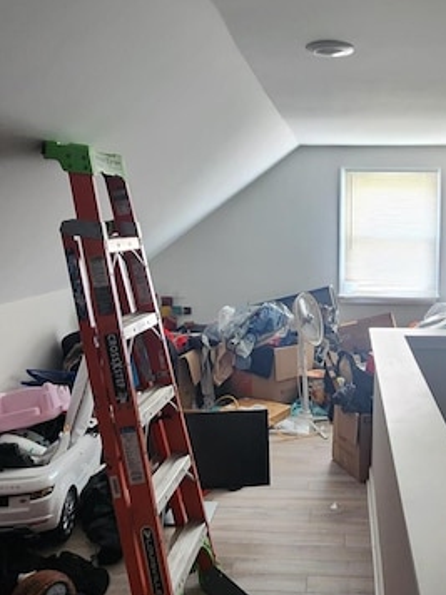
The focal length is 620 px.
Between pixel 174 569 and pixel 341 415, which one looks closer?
pixel 174 569

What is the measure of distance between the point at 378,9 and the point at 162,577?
1916 mm

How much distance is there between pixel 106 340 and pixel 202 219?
13.3 feet

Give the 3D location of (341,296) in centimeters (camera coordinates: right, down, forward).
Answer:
(114, -2, 580)

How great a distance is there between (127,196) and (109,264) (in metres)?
0.41

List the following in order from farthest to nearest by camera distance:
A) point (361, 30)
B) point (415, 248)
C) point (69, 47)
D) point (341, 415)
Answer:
1. point (415, 248)
2. point (341, 415)
3. point (361, 30)
4. point (69, 47)

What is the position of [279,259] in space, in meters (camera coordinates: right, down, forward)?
(0.56, -0.37, 5.90)

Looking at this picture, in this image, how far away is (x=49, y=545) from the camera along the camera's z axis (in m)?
2.90

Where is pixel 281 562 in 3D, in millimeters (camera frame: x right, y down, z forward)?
(259, 1101, 2651)

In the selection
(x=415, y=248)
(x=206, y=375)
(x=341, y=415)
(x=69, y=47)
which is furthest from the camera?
(x=415, y=248)

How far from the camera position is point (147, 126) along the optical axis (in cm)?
260

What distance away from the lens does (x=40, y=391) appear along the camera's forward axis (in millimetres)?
3441

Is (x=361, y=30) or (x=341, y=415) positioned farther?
(x=341, y=415)

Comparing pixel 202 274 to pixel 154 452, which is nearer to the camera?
pixel 154 452

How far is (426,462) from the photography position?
156cm

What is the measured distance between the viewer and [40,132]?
6.69 ft

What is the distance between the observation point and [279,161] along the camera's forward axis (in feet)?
18.8

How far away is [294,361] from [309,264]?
1289 mm

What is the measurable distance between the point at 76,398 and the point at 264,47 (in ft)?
5.77

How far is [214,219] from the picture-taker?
236 inches

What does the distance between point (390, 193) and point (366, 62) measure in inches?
130

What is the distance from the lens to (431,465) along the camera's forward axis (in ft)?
5.03

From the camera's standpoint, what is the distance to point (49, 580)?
7.52 feet
